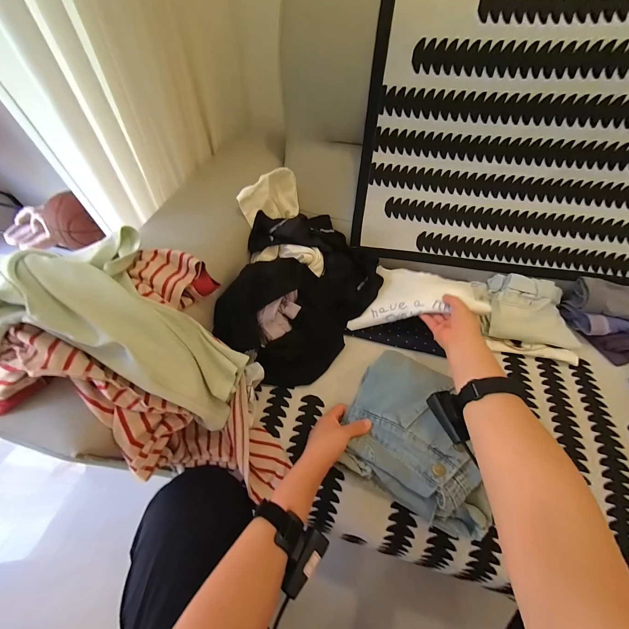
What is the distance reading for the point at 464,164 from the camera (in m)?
0.56

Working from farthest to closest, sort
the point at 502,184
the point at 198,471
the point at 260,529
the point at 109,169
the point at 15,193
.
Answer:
the point at 15,193 → the point at 502,184 → the point at 109,169 → the point at 198,471 → the point at 260,529

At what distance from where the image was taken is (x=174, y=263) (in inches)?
17.04

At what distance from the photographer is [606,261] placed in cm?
57.9

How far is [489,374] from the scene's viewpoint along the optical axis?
1.177 ft

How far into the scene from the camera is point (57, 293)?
1.043 feet

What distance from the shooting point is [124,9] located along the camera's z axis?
1.368ft

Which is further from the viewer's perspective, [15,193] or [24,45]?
[15,193]

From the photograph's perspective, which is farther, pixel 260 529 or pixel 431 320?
pixel 431 320

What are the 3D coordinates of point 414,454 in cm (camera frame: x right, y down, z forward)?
(15.0, 21.0, 40.8)

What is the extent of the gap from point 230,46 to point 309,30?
0.28 meters

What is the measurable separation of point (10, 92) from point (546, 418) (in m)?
1.24

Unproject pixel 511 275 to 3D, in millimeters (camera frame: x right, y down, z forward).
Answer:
(444, -89, 605)

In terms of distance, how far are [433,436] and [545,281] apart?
1.481ft

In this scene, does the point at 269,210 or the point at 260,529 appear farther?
the point at 269,210

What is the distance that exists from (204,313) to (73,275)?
0.18 m

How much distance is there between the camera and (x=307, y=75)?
21.62 inches

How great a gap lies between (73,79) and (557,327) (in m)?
0.94

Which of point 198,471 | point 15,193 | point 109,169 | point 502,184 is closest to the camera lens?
point 198,471

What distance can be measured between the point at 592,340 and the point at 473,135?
48.3 centimetres

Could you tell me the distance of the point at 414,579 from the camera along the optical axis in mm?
664

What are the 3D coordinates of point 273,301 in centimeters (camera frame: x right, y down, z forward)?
(-7.5, -2.5, 49.3)

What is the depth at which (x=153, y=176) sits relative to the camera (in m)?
0.57
